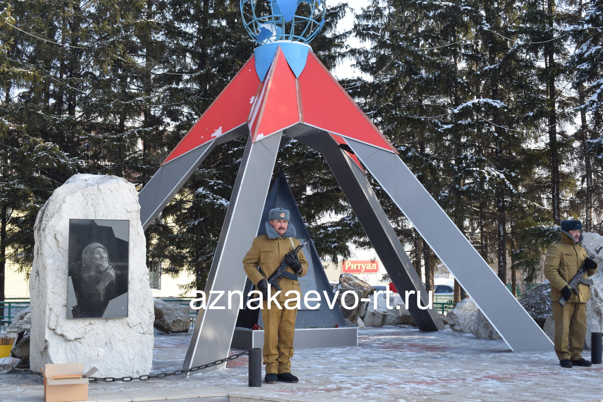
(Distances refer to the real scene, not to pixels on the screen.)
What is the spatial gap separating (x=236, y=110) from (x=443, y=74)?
10362 mm

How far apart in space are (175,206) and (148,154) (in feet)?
6.50

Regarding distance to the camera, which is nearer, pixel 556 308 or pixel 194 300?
pixel 556 308

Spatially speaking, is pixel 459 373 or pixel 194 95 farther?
pixel 194 95

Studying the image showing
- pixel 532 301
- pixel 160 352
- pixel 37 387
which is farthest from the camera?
pixel 532 301

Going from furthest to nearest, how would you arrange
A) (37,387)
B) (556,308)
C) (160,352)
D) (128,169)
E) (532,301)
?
1. (128,169)
2. (532,301)
3. (160,352)
4. (556,308)
5. (37,387)

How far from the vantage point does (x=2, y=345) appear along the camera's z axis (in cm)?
731

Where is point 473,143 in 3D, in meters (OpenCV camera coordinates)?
(5.38, -1.79, 17.62)

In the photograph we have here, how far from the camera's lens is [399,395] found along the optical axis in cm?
536

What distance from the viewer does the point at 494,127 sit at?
17109 millimetres

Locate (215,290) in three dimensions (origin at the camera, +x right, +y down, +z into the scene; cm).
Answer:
(-105, 109, 691)

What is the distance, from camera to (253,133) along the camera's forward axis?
26.7 ft

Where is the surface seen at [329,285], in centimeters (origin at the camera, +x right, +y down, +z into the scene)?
(53, 157, 1058)

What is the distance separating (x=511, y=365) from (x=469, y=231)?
44.1 feet

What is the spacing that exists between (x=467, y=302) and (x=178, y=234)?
9.03 meters

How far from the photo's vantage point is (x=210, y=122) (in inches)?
383

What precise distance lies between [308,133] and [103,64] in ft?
32.9

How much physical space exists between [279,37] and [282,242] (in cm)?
493

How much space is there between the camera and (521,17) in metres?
17.5

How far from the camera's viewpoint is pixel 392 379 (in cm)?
629

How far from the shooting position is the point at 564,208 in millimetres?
18766

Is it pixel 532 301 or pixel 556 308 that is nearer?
pixel 556 308

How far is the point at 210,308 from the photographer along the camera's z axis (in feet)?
22.5
